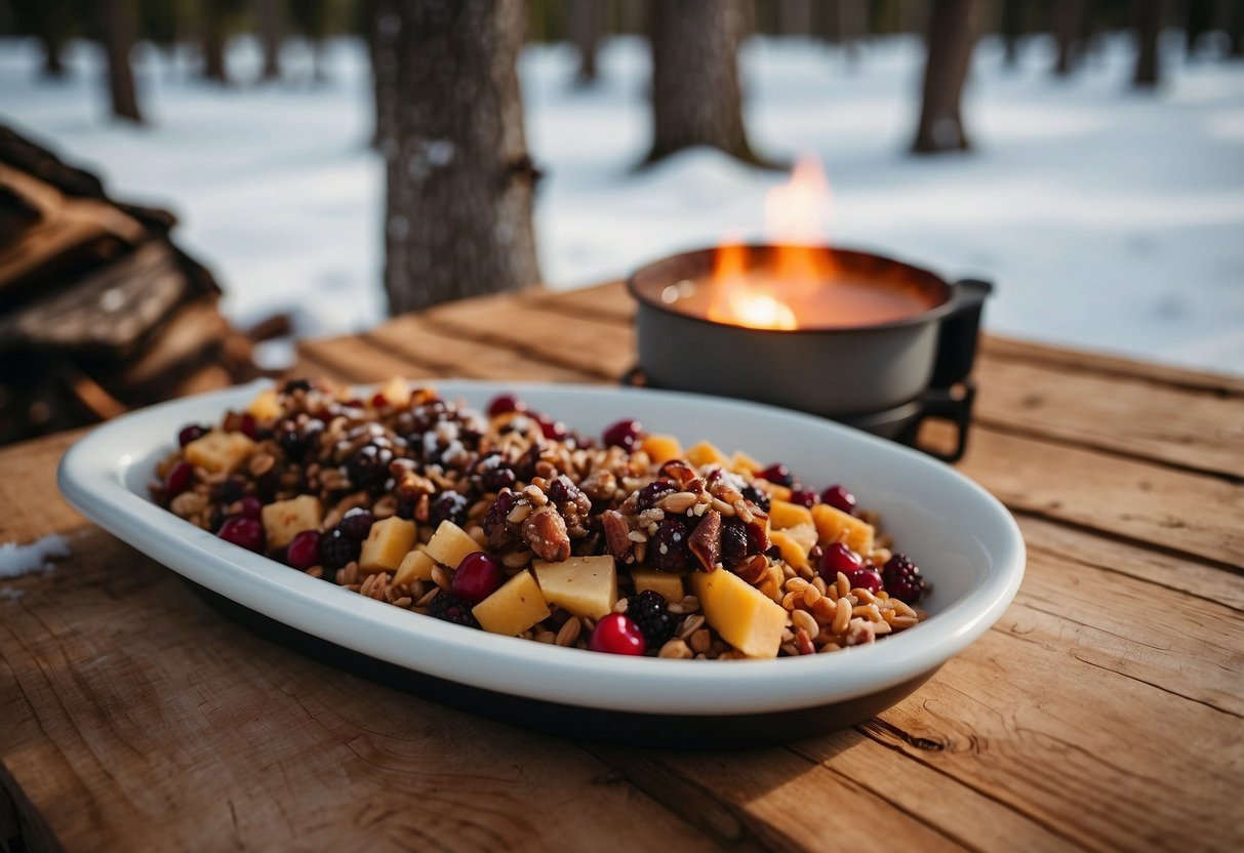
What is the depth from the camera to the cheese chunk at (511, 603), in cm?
38.3
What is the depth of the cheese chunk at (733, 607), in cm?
37.4
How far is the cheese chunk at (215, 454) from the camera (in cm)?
48.7
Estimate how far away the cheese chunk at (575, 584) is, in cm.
38.3
